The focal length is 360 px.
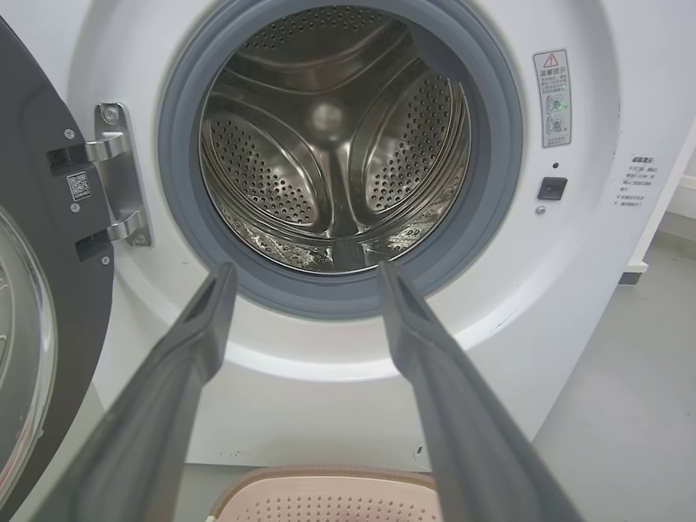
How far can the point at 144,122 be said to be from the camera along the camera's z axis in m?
0.304

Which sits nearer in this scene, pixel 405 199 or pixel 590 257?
pixel 590 257

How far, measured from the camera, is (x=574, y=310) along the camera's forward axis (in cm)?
41.4

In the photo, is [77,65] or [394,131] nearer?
[77,65]

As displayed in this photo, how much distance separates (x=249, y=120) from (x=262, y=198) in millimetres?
159

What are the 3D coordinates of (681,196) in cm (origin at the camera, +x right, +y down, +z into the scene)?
(133.9, -26.2, 151.5)

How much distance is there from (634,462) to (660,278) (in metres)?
0.786

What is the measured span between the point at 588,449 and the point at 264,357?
603mm

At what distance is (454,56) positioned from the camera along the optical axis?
31.8 centimetres

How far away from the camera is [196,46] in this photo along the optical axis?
0.905 ft

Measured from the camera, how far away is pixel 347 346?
45.1 centimetres

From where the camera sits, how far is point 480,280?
1.350 ft

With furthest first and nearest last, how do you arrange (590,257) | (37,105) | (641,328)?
(641,328)
(590,257)
(37,105)

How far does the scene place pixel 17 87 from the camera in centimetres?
20.8

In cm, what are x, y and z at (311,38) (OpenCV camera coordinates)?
(-6.0, -36.8, 57.6)

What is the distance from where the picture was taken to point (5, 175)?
212mm

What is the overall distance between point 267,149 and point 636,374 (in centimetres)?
92.3

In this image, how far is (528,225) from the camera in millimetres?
380

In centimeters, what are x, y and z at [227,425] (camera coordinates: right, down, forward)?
(-16.8, 22.9, 49.3)

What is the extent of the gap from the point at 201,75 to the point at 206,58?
15 millimetres

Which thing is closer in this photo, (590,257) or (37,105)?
(37,105)

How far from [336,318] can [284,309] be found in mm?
61

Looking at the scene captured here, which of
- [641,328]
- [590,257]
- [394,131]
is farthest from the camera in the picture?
[641,328]
